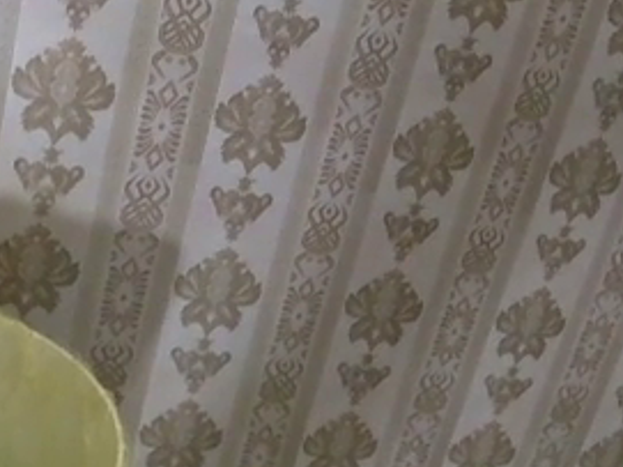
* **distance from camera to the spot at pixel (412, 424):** 79.9 cm
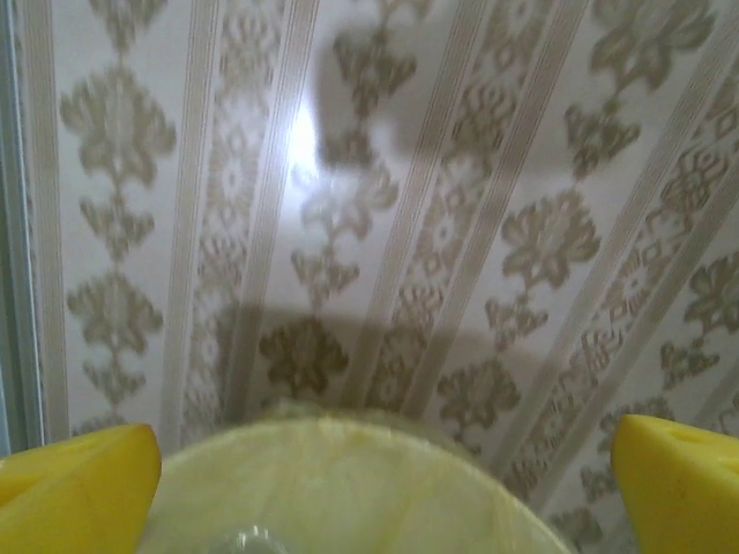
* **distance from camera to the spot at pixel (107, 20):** 24.9 cm
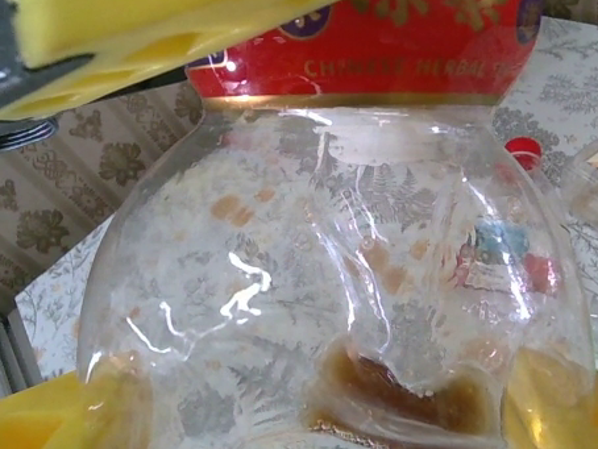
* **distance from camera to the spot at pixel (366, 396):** 6.8 cm
